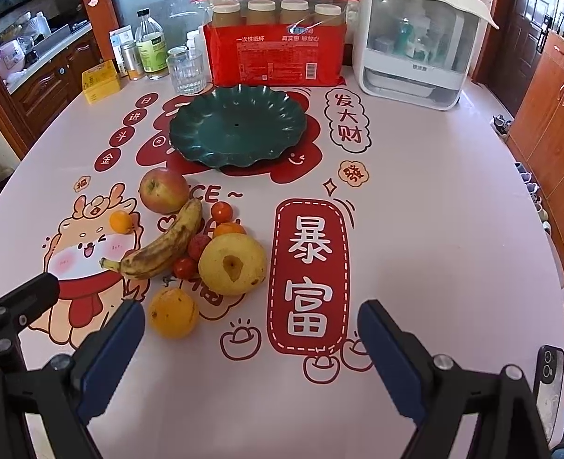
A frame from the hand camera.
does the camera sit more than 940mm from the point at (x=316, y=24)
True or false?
false

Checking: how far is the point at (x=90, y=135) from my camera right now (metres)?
About 0.490m.

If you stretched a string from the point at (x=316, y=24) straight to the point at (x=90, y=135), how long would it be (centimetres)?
Around 52.6cm, point to point.

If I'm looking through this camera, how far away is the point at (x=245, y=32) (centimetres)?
Depth: 44.8cm.

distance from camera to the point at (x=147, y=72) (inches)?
Roughly 23.4in.

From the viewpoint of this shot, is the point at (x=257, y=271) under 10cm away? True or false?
false

